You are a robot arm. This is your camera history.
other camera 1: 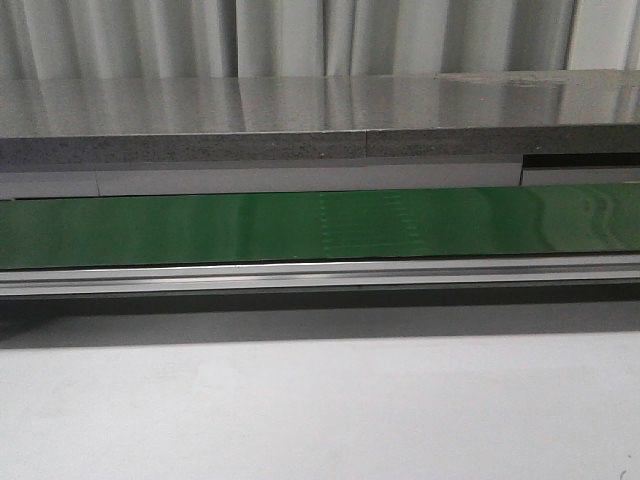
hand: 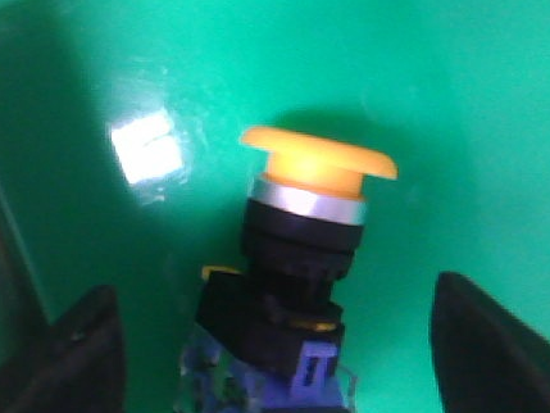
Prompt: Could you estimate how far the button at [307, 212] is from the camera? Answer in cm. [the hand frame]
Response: 13.3 centimetres

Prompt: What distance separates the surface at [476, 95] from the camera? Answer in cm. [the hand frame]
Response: 17.5 centimetres

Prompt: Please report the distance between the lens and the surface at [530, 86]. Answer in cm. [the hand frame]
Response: 17.6 centimetres

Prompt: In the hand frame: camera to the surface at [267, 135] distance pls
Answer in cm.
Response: 13.9 centimetres

